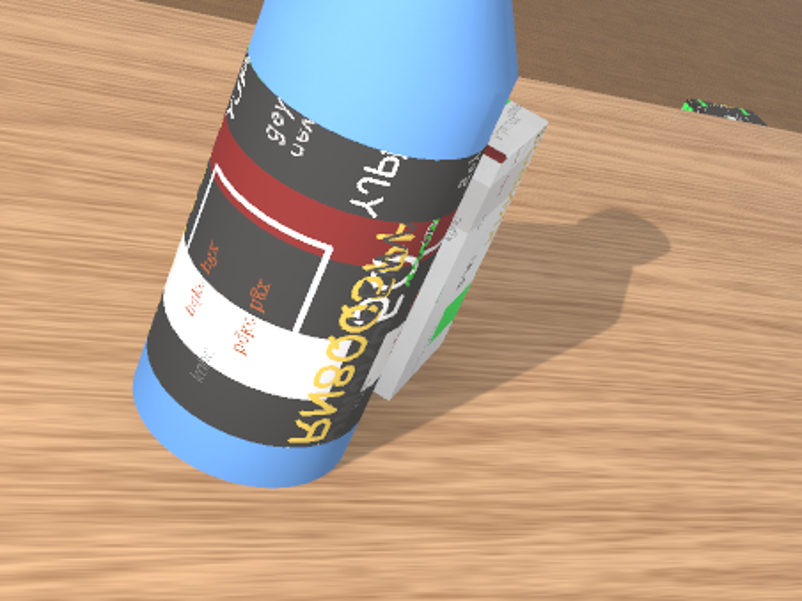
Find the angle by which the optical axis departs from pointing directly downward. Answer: About 59 deg
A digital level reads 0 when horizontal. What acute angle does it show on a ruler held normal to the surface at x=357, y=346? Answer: About 0 deg
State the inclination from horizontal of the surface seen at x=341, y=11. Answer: About 62 deg
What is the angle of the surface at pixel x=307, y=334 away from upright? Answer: About 0 deg
